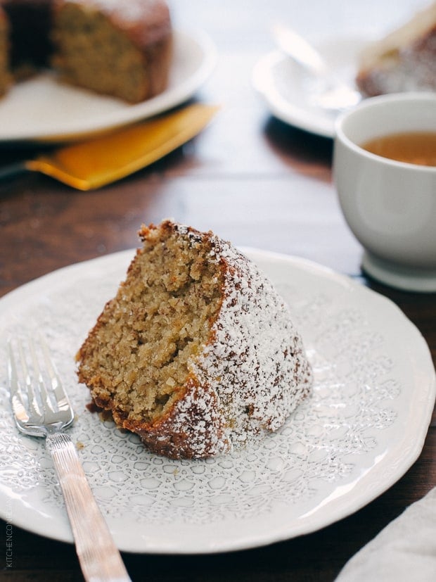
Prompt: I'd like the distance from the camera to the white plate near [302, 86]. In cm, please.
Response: about 80.5 centimetres

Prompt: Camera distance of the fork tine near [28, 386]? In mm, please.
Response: about 475 millimetres

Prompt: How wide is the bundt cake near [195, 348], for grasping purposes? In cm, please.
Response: about 8.9 centimetres

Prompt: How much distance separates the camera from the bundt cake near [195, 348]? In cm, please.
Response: about 44.6 centimetres

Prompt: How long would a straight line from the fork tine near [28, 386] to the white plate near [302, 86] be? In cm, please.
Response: about 40.9 centimetres

